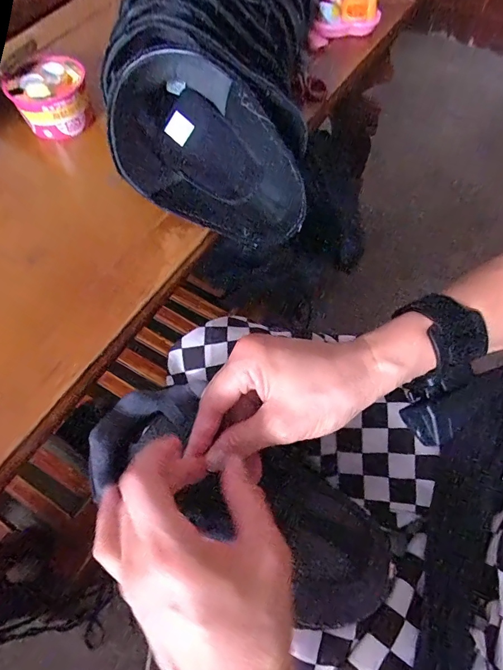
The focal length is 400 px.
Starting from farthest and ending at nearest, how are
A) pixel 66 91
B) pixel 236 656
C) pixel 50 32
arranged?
pixel 50 32, pixel 66 91, pixel 236 656

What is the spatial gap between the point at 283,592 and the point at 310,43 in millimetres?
769

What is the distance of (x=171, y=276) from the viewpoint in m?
0.438

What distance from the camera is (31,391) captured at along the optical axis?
0.391m

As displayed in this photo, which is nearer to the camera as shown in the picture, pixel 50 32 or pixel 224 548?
pixel 224 548

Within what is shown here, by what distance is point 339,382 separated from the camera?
235 mm

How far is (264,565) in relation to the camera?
18.8 cm

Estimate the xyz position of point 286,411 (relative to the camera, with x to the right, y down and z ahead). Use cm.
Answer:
(2.1, 4.6, 23.2)

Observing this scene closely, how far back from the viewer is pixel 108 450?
299mm

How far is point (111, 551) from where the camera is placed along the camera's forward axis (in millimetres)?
220

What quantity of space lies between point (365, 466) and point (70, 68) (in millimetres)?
618

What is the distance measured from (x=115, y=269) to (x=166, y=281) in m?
0.060

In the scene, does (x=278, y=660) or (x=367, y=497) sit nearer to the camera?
(x=278, y=660)

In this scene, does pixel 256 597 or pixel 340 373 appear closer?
pixel 256 597

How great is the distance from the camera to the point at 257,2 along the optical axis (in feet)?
1.685

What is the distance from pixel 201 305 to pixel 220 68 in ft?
1.671

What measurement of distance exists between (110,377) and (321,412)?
63.6 cm

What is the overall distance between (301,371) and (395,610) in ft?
0.604

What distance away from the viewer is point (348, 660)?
25.2cm

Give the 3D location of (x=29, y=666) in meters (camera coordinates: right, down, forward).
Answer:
(-0.358, 0.537, 0.613)

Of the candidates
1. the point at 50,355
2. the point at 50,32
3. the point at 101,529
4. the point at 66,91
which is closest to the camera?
the point at 101,529

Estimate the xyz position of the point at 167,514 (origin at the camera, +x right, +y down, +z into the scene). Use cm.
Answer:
(-4.0, 8.5, 18.2)

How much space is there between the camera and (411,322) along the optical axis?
0.251 metres
